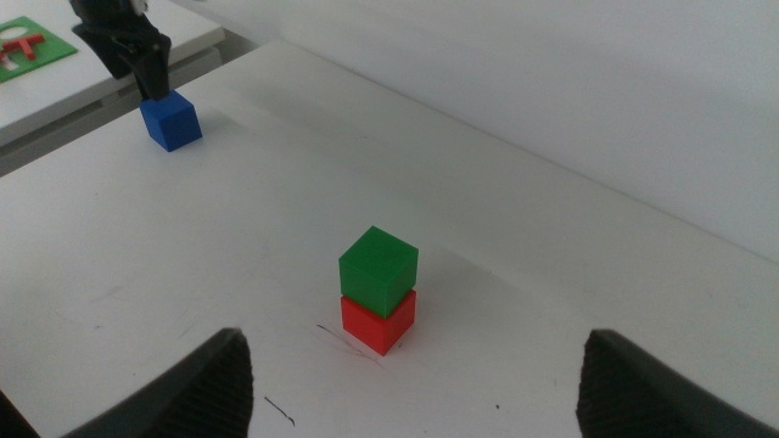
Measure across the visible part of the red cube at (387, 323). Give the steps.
Physical span: about 6.7 cm
Opposite edges: (343, 327), (413, 321)
Span in the image = sqrt((413 - 343)^2 + (327 - 321)^2) = 70 px
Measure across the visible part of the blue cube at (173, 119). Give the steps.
Physical span: about 6.6 cm
Opposite edges: (147, 129), (195, 112)
Span in the image = sqrt((195 - 147)^2 + (129 - 112)^2) = 51 px
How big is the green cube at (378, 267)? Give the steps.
Physical span: about 6.6 cm
Opposite edges: (358, 302), (396, 238)
Span in the image = sqrt((396 - 358)^2 + (302 - 238)^2) = 74 px
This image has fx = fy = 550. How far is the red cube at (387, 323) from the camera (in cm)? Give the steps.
Depth = focal length * physical span / span in the image = 550 * 6.7 / 70 = 52.6 cm
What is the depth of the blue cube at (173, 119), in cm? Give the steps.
Depth = focal length * physical span / span in the image = 550 * 6.6 / 51 = 71.2 cm
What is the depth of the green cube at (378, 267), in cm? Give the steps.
Depth = focal length * physical span / span in the image = 550 * 6.6 / 74 = 49.1 cm
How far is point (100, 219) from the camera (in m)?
0.638
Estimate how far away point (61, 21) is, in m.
0.947
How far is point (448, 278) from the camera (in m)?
0.582
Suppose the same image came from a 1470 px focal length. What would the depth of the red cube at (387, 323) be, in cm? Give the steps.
Depth = focal length * physical span / span in the image = 1470 * 6.7 / 70 = 140.7 cm
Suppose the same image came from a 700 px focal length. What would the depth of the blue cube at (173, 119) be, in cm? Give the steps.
Depth = focal length * physical span / span in the image = 700 * 6.6 / 51 = 90.6 cm
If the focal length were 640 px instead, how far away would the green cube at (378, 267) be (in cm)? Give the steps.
Depth = focal length * physical span / span in the image = 640 * 6.6 / 74 = 57.1 cm
